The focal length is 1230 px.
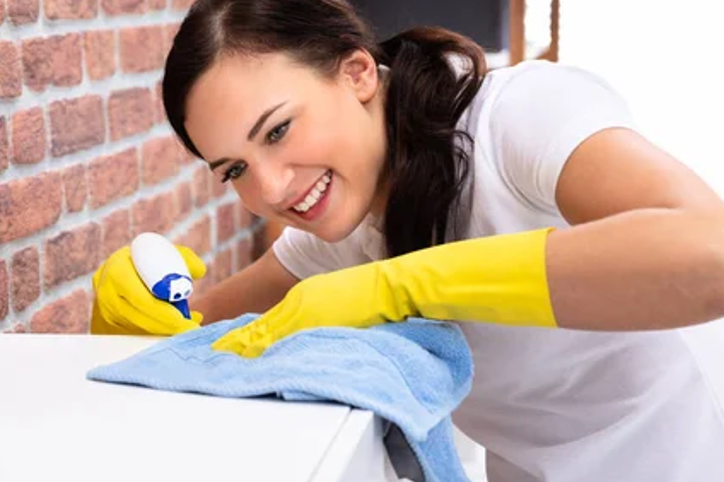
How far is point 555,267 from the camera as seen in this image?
1.05 meters

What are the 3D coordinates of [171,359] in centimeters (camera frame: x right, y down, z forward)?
(-17, 11, 109)

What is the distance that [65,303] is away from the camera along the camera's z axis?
5.28 ft

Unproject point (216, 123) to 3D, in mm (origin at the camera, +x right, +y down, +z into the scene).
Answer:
(-152, -122, 1279)

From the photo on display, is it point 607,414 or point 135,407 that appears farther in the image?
point 607,414

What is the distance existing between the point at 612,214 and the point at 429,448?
26 centimetres

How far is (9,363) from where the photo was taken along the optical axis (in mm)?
1136

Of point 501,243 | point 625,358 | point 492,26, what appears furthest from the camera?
point 492,26

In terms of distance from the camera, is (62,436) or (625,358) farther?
(625,358)

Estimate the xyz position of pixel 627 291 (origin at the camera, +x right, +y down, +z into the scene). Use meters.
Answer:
(0.22, 0.04, 1.04)

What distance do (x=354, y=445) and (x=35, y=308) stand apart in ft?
2.55

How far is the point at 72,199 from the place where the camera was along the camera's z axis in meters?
1.62

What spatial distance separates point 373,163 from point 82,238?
1.60 ft

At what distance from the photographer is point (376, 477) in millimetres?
948

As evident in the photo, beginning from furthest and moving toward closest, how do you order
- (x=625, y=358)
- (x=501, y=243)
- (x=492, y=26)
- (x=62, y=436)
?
1. (x=492, y=26)
2. (x=625, y=358)
3. (x=501, y=243)
4. (x=62, y=436)

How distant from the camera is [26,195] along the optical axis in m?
1.49

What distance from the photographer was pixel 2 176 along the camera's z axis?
1.42 meters

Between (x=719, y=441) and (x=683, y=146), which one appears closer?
(x=719, y=441)

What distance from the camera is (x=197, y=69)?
1299 mm

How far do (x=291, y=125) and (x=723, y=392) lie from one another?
1.74 feet

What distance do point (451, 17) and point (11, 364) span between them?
137 centimetres

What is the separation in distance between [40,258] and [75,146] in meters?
0.19

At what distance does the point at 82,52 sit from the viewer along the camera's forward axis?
166cm
